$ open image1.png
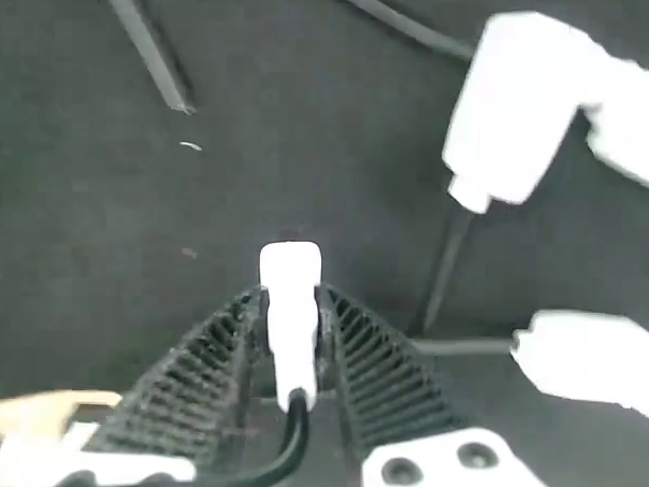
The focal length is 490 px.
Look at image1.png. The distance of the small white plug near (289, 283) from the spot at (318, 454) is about 11.7 cm.
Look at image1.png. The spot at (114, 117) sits 15.4 cm from the camera.
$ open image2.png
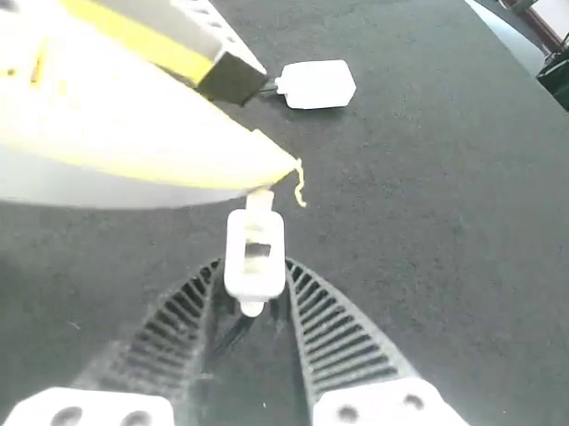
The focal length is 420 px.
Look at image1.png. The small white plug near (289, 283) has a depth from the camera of 12.6 cm.
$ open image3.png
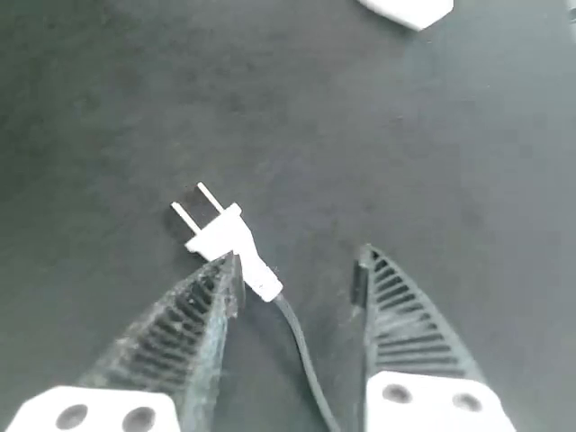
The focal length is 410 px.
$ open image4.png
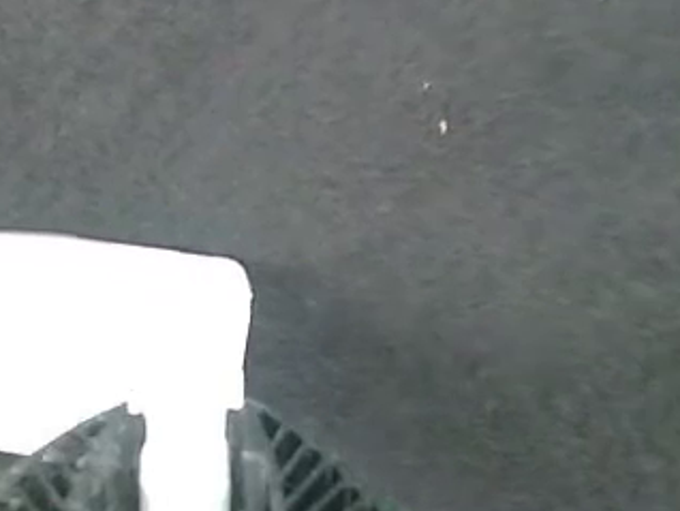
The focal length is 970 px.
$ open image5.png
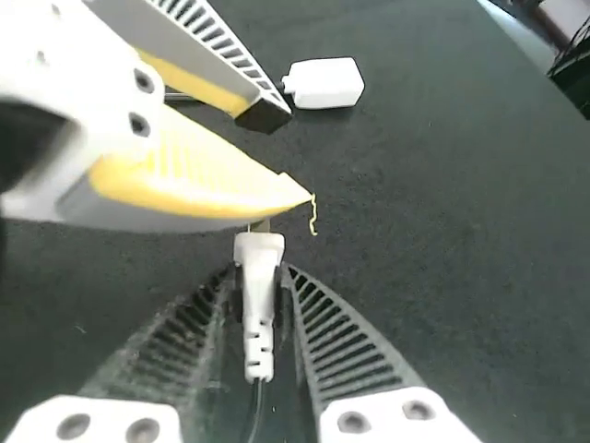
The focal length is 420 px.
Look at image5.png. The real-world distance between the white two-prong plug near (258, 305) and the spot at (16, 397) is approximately 13.7 cm.
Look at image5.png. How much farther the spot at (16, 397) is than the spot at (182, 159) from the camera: 9.2 cm.
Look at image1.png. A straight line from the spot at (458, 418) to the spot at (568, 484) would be 19.5 cm long.
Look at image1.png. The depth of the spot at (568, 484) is 23.4 cm.
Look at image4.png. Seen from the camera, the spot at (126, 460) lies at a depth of 11.6 cm.
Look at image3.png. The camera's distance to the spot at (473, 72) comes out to 26.2 cm.
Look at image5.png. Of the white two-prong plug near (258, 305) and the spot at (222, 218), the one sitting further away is the white two-prong plug near (258, 305).
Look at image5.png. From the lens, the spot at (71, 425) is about 7.2 cm away.
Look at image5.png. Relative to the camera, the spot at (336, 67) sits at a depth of 29.0 cm.
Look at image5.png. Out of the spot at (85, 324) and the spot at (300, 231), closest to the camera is the spot at (85, 324).
